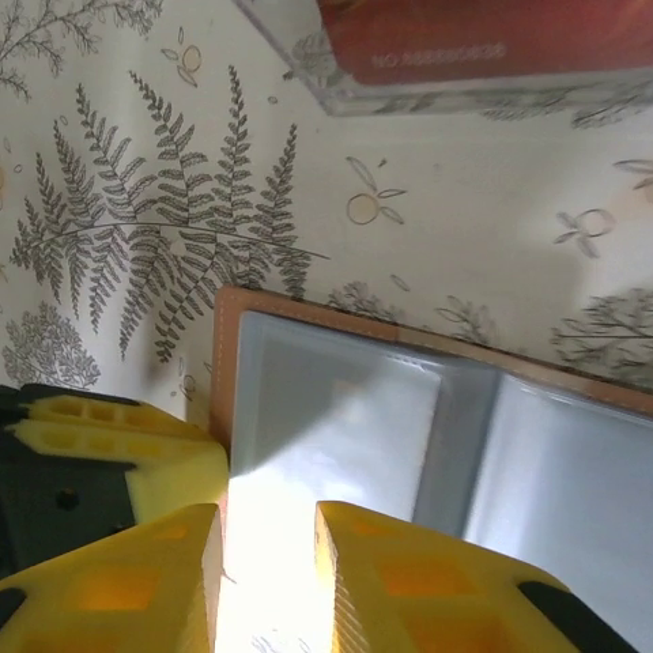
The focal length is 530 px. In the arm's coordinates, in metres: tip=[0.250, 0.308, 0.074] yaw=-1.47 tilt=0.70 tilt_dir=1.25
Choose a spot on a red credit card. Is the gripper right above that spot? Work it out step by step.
Red credit card: at (387, 41)
Where the gripper would land: (389, 440)
Error right in the picture ≈ -0.004 m
Error up in the picture ≈ 0.095 m
Picture right, in the arm's axes = (cos(yaw), sin(yaw)) = (cos(-1.47), sin(-1.47)) = (0.101, -0.995)
Picture up, in the arm's axes = (-sin(yaw), cos(yaw)) = (0.995, 0.101)
Move = error right * picture right + error up * picture up = -0.004 * (0.101, -0.995) + 0.095 * (0.995, 0.101) = (0.094, 0.014) m
New position = tip + move = (0.250, 0.308) + (0.094, 0.014) = (0.344, 0.322) m
Length of the move = sqrt(0.094^2 + 0.014^2) = 0.095 m
Lined up (within 0.02 m)? 0.095 >= 0.02, so no
